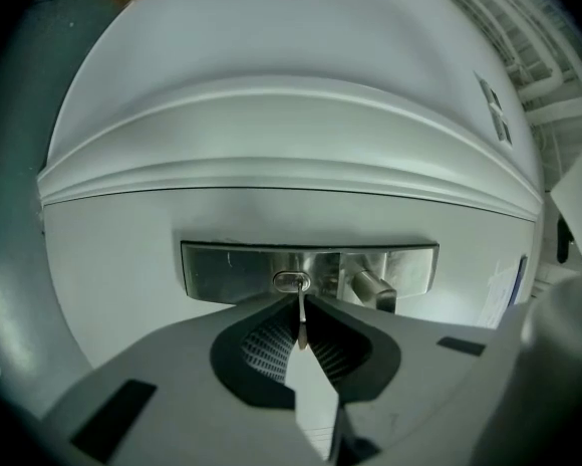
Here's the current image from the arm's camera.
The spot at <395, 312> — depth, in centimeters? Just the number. 17.6
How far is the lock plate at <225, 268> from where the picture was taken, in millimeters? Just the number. 148
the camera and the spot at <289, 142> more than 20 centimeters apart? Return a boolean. False
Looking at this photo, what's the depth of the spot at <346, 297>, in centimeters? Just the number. 15.4
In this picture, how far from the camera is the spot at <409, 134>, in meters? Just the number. 0.120
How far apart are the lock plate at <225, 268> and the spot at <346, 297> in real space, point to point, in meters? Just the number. 0.132
